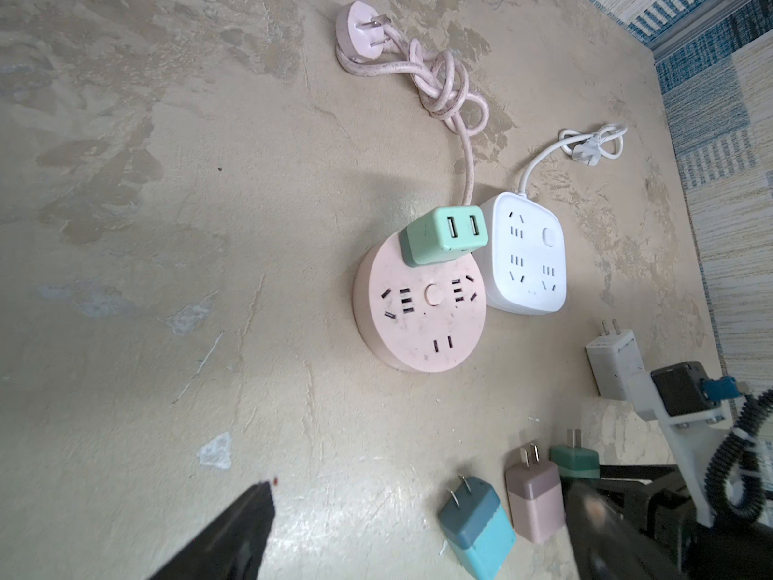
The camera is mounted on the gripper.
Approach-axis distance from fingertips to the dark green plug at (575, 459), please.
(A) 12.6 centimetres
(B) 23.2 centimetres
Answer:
A
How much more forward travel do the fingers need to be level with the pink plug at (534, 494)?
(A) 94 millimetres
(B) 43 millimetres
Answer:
A
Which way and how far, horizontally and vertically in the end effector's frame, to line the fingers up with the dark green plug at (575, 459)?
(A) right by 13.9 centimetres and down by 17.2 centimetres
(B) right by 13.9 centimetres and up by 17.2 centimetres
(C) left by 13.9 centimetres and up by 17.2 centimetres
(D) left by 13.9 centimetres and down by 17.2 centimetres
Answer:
A
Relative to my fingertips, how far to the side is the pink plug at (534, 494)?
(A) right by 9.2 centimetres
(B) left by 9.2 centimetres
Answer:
A
